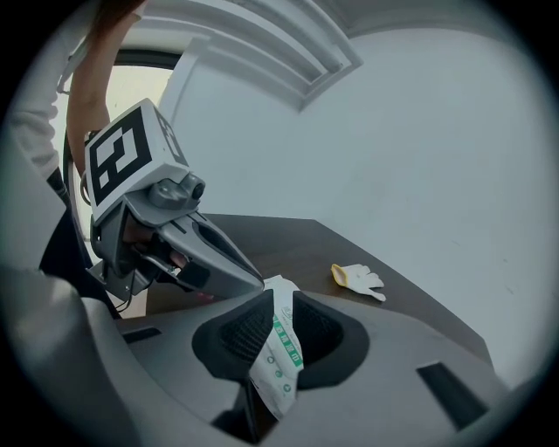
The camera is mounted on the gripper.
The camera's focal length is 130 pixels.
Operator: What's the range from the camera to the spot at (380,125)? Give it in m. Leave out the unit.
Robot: 0.547
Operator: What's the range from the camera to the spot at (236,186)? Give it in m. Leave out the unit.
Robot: 1.038
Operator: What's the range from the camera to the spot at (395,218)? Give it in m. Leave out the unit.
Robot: 0.530
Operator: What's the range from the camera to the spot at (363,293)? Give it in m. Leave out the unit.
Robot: 0.297
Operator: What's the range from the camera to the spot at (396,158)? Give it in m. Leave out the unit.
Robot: 0.511
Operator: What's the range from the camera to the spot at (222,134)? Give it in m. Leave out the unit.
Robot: 0.814
